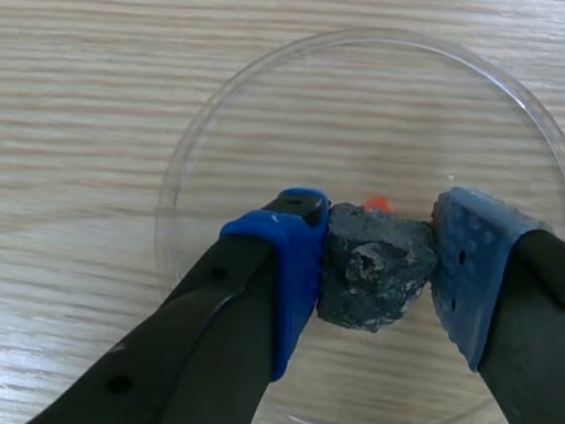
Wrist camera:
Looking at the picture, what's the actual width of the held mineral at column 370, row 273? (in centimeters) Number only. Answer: 2.4
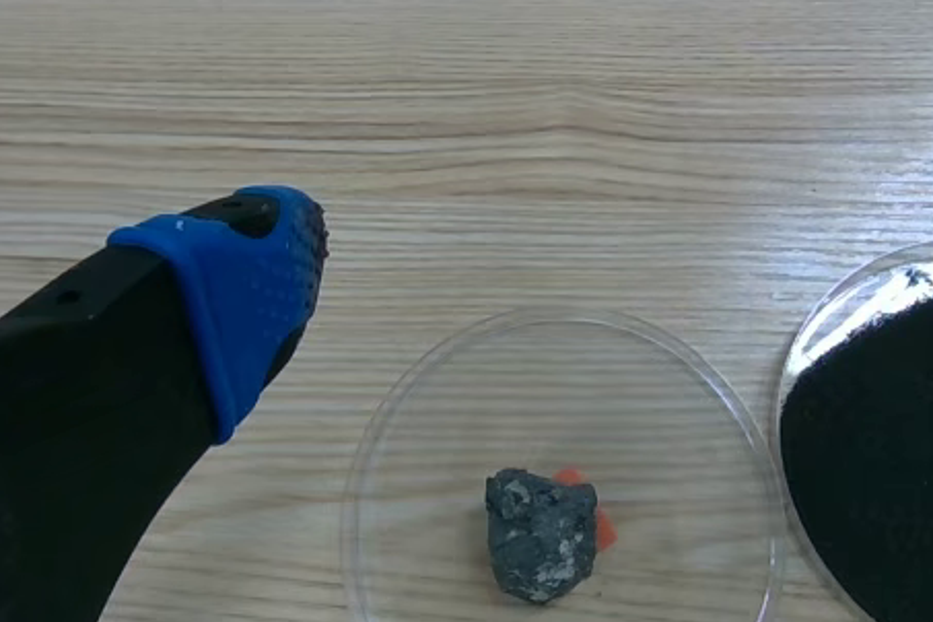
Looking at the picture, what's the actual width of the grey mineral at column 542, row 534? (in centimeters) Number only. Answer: 2.2
